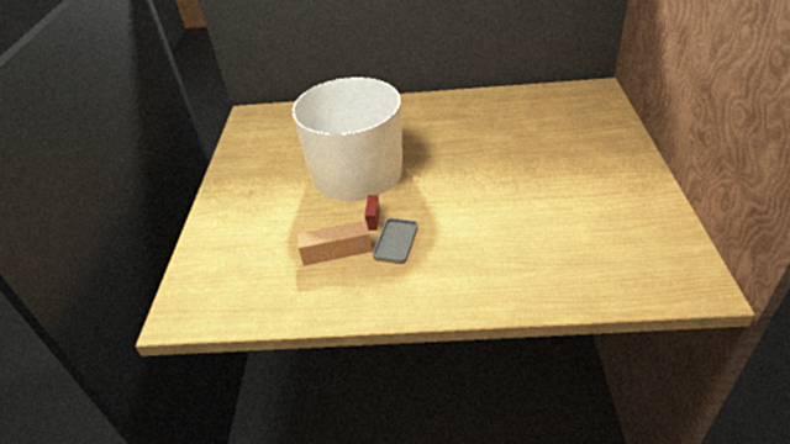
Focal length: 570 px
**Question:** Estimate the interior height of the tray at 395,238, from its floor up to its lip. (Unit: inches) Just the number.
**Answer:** 0.3

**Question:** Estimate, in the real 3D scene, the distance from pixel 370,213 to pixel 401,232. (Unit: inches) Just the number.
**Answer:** 2.7

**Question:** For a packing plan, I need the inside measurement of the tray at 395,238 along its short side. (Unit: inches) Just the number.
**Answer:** 2.3

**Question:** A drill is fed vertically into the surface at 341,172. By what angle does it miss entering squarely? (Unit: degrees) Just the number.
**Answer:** 87

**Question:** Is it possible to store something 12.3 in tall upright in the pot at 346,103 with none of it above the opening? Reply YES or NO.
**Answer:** NO.

